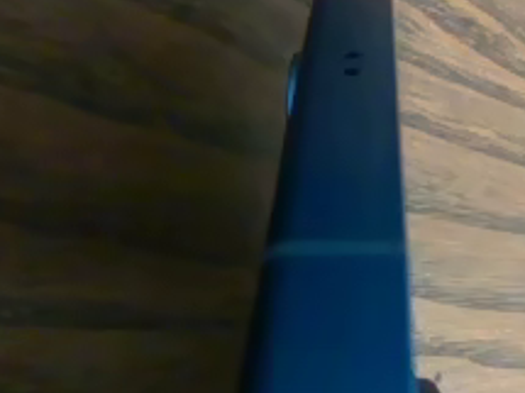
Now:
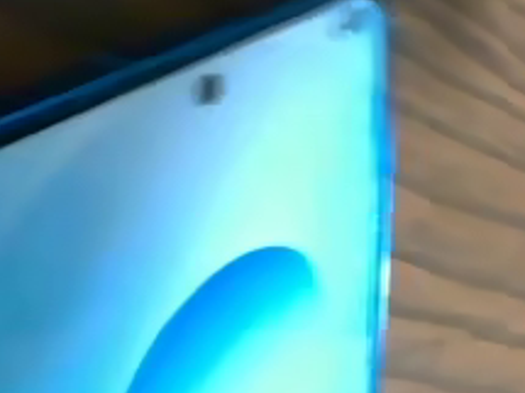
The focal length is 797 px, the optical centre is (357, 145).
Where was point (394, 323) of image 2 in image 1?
hidden
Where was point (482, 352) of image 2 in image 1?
[491, 379]
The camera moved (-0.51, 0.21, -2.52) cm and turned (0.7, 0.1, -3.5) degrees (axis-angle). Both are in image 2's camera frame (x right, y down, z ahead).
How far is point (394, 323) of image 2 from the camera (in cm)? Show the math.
Same point in image 1: hidden, so can't triangulate
Depth ≈ 15.1 cm
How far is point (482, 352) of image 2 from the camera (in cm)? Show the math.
Same point in image 1: (491, 379)
Lens distortion: small
With the camera's turn undone = (491, 379) rotated by (-0.7, -0.1, 3.5) degrees = (475, 397)
Parallax in y = 397 - 352 = 45 px
Pixels from centre = 397 - 145 = 252 px
Depth = (focal length * move down - pixels from centre * move ahead) / parallax = (797 * 0.21 - 252 * (-2.52)) / 45 = (167.37 - (-635.04)) / 45 = 802.41 / 45 = 17.8 cm
